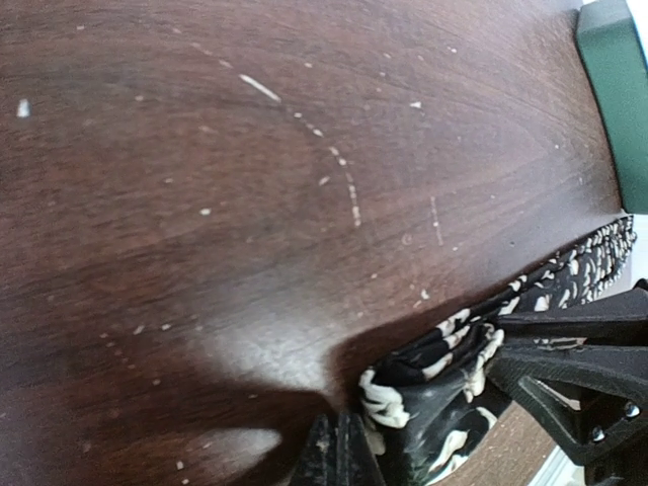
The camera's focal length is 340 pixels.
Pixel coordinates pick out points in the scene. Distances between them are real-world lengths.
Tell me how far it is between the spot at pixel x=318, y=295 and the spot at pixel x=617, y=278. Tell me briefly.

About 16.3 in apart.

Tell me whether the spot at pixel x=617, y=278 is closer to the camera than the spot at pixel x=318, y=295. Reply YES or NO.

NO

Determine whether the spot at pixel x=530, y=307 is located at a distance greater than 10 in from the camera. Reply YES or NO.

NO

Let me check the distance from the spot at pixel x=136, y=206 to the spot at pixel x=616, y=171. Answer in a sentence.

The distance is about 21.1 in.

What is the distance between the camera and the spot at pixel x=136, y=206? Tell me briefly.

2.6 in, roughly.

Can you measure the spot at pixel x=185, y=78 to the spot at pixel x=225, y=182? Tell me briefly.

Best guess: 1.1 in.

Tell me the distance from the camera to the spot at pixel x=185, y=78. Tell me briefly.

About 2.8 in from the camera.

